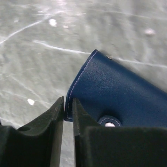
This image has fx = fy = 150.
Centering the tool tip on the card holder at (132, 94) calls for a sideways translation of 0.062 m to the right.
